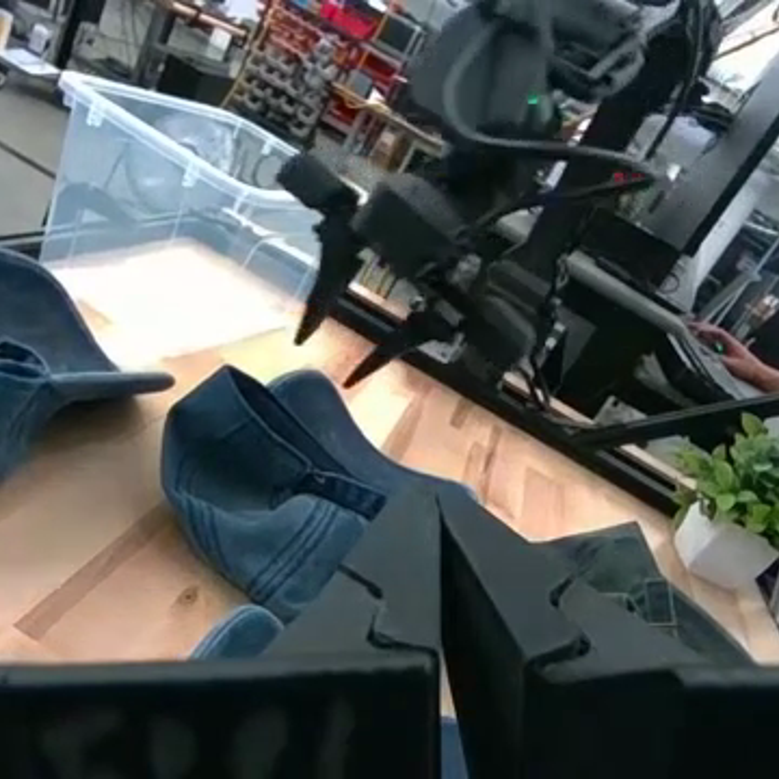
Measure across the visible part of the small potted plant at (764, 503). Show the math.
Physical size ~ 12.3 cm
Edge pixels: (751, 417), (773, 560)
Apparent size = sqrt((773 - 751)**2 + (560 - 417)**2) = 145 px
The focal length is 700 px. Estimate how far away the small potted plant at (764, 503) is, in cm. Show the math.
Depth = focal length * physical size / apparent size = 700 * 12.3 / 145 = 59.4 cm
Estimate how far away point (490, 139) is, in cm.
36.2
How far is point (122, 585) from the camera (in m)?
0.314
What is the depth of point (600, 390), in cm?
94.4
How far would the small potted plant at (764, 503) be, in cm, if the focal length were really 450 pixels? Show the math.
Depth = focal length * physical size / apparent size = 450 * 12.3 / 145 = 38.2 cm
